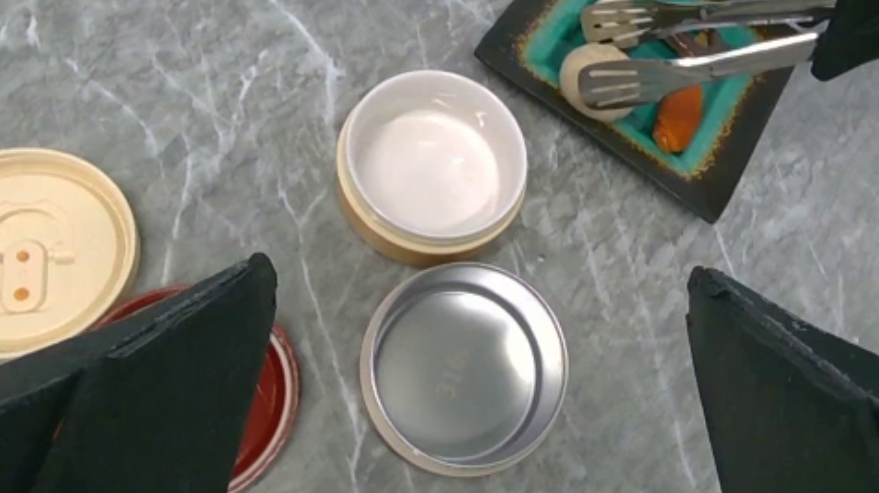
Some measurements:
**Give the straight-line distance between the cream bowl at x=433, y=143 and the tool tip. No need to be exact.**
about 33 centimetres

